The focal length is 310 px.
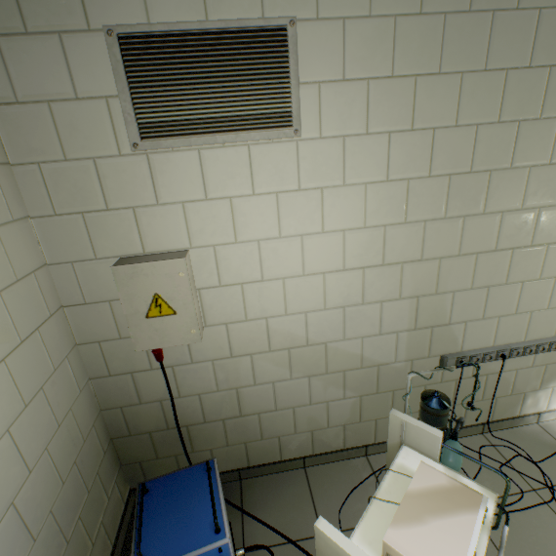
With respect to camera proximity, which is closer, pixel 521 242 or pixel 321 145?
pixel 321 145

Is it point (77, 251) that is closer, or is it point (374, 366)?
point (77, 251)

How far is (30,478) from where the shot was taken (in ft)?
4.36

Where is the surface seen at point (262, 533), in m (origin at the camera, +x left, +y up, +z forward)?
(0.10, -1.67, 2.05)

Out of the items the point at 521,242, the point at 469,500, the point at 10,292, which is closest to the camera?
the point at 469,500

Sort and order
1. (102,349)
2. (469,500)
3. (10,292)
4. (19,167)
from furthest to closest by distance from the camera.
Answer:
(102,349) > (19,167) > (10,292) > (469,500)

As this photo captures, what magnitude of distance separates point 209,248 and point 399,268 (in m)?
1.17

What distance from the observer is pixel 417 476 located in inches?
46.0

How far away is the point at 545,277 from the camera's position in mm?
2166

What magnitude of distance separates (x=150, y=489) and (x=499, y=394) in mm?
2593

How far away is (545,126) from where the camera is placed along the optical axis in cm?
178

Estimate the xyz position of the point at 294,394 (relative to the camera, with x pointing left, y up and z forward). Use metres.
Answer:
(-0.11, -0.82, 2.20)

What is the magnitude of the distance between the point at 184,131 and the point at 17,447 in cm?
156

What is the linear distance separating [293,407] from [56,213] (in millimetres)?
1881

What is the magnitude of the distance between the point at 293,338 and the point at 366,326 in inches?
19.5

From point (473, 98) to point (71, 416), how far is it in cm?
275

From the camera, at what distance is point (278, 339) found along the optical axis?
2017mm

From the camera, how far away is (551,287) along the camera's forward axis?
220 cm

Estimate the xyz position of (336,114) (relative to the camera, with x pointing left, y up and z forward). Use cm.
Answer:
(-29, 83, 159)

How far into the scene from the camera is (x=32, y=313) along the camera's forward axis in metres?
1.47

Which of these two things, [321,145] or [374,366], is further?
[374,366]

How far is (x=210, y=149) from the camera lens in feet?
5.10

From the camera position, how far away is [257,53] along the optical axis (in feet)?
4.68
